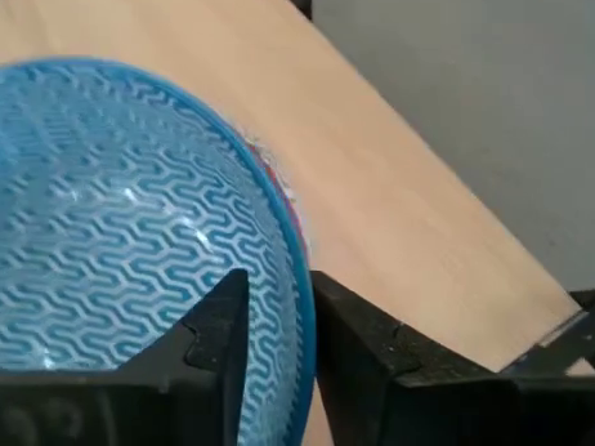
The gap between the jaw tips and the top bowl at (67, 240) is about 8.0 centimeters.
